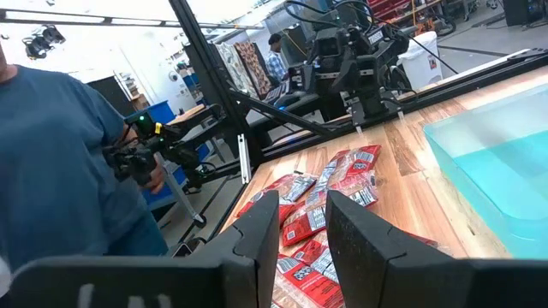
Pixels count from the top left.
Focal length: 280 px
The surface at 358,180 lies at roughly 45.4cm from the camera.
The surface at 442,157 lies at roughly 38.4cm from the camera.
The surface at 409,228 lies at roughly 35.4cm from the camera.
The surface at 480,15 lies at roughly 484.3cm from the camera.
The surface at 290,151 lies at roughly 82.9cm from the camera.
The surface at 434,199 lies at roughly 38.2cm from the camera.
The distance from the camera to the surface at 245,206 is 59.4cm.
The 3D distance between the surface at 358,180 and the surface at 290,151 comes to 39.0cm.
